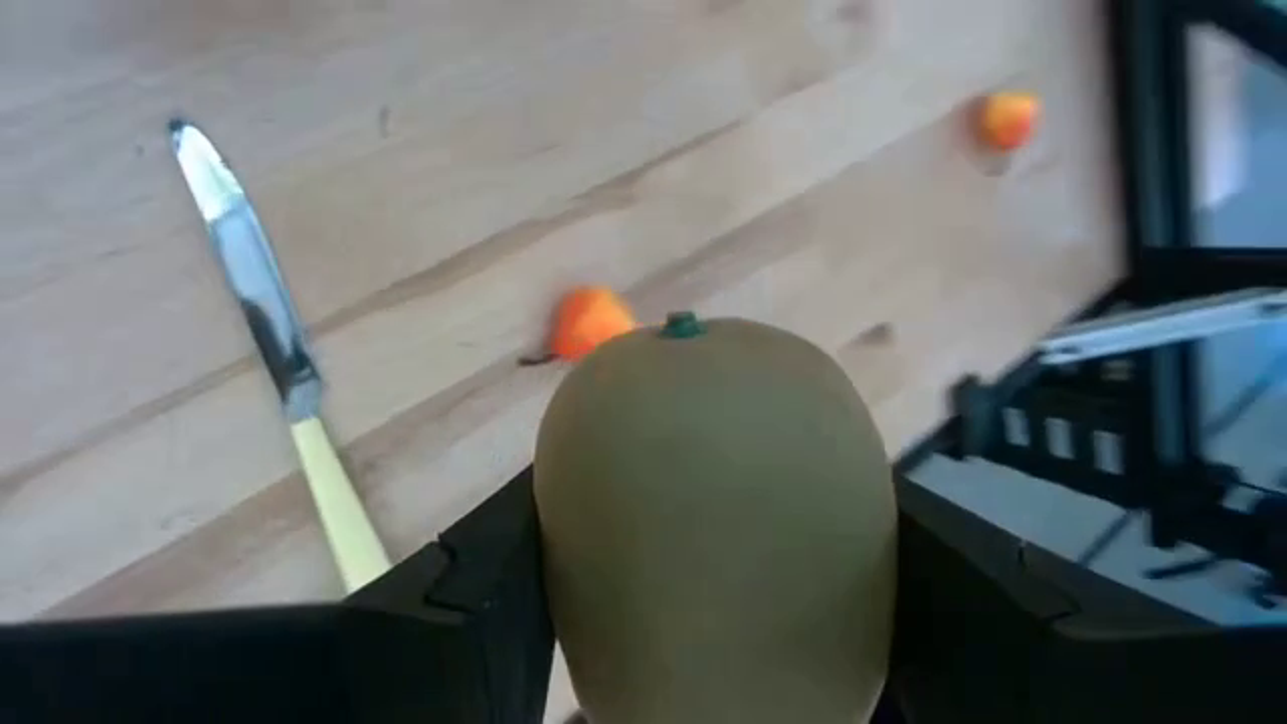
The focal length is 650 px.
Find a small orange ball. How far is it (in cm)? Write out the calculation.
Location: (1012, 109)
Opposite edges: (1009, 91), (1009, 149)
Span in the image = 149 − 91 = 58 px
True span ≈ 3.4 cm
Depth = focal length × true span / span in the image = 650 × 3.4 / 58 = 38.1 cm
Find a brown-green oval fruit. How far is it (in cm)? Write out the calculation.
Location: (716, 489)
Opposite edges: (541, 519), (895, 519)
Span in the image = 895 − 541 = 354 px
True span ≈ 4.4 cm
Depth = focal length × true span / span in the image = 650 × 4.4 / 354 = 8.1 cm
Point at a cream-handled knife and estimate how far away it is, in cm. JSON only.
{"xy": [238, 240], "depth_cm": 22.3}
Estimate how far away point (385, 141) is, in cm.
24.2
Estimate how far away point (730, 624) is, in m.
0.076
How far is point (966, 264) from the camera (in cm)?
41.5
